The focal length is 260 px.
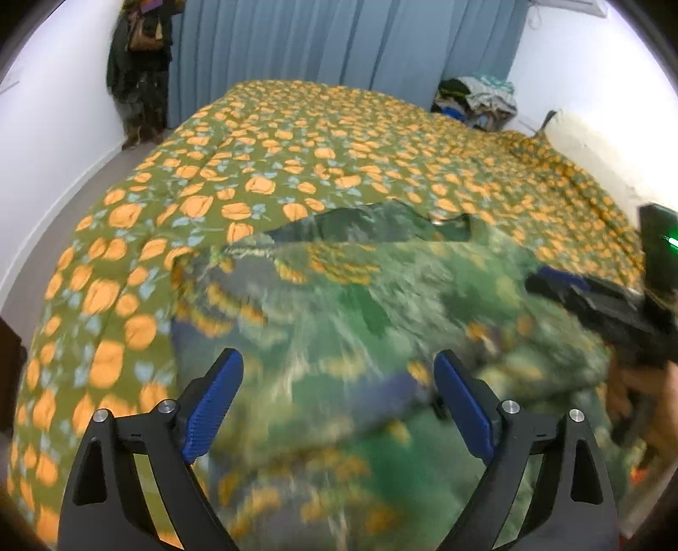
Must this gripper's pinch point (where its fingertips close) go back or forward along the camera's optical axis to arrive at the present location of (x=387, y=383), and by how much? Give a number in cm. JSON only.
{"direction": "forward", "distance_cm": 4.2}

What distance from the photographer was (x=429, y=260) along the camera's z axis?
26.0 cm

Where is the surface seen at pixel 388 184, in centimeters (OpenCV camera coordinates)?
(9.6, -18.0, 45.9)

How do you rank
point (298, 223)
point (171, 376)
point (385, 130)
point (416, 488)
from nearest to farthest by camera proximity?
point (416, 488)
point (171, 376)
point (298, 223)
point (385, 130)

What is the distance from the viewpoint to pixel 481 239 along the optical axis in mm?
354

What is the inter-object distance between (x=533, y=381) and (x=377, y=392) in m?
0.171

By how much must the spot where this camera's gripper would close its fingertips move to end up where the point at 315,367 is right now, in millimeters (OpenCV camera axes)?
(-15, 24, 42)

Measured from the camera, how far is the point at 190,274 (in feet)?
0.685

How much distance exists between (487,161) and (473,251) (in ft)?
2.821

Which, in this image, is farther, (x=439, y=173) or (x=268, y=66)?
(x=268, y=66)

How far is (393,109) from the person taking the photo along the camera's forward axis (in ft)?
3.359

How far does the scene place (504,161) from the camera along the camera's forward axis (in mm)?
949

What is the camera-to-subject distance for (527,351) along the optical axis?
0.721 feet

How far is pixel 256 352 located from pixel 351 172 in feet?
1.315

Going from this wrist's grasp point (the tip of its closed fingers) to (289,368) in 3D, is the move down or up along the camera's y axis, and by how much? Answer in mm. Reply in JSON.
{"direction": "down", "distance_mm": 24}

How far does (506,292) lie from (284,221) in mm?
289

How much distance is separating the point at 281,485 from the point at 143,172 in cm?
49.4

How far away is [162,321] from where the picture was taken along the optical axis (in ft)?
0.682

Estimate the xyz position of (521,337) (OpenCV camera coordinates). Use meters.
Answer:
(0.200, 0.060, 0.229)

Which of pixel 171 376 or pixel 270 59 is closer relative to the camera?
pixel 171 376

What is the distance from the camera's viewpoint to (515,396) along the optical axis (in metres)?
0.187

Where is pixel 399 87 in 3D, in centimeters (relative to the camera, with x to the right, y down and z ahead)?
(50.7, -158.0, 166.6)

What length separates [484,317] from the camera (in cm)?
23.1

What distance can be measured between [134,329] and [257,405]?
15.5 centimetres

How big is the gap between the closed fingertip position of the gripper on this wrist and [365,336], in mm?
70

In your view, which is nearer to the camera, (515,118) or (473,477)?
(473,477)

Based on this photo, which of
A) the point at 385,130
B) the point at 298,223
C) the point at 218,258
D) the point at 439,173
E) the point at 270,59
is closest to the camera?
the point at 218,258
